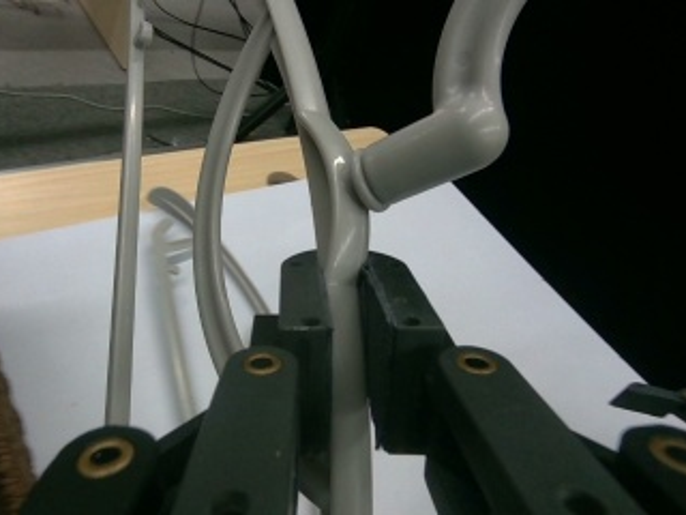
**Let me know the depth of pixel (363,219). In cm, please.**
Maybe 12 centimetres.

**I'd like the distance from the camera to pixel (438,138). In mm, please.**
Close to 98 millimetres.

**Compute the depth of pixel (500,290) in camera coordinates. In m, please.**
Somewhere near 0.59 metres.

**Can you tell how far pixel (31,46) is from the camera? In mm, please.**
Looks like 1493 millimetres.

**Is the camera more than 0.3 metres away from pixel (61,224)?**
yes

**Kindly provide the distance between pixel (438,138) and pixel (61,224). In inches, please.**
The distance is about 17 inches.

